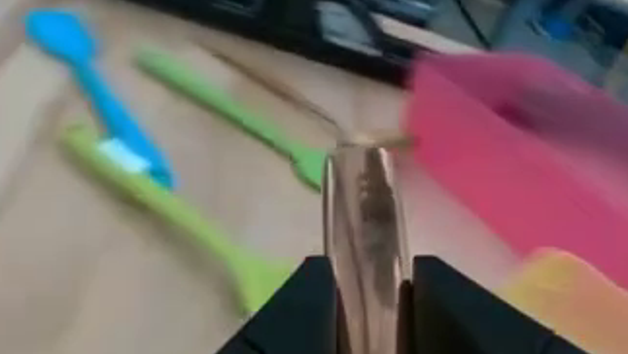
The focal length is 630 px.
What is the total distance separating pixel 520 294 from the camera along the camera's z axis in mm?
267

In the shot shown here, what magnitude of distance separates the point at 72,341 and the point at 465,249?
0.242m

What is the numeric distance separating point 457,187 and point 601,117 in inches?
7.47

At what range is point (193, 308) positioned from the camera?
281mm

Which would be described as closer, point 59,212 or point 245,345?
point 245,345

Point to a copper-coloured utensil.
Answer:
(358, 238)

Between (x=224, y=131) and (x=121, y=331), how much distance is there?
0.590 feet

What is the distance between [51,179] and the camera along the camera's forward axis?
12.45 inches

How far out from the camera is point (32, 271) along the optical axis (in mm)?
267

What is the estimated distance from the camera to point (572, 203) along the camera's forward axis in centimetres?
37.7

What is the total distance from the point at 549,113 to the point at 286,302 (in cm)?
53.5

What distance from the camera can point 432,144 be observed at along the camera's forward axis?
0.449 metres

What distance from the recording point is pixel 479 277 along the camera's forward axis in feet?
1.239

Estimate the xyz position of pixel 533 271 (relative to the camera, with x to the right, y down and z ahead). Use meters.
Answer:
(0.094, 0.040, 0.269)

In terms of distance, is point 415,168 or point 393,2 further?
point 393,2

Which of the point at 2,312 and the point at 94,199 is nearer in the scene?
the point at 2,312

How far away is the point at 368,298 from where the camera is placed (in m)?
0.084

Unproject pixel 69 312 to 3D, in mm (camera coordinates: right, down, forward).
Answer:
(-101, 55, 257)
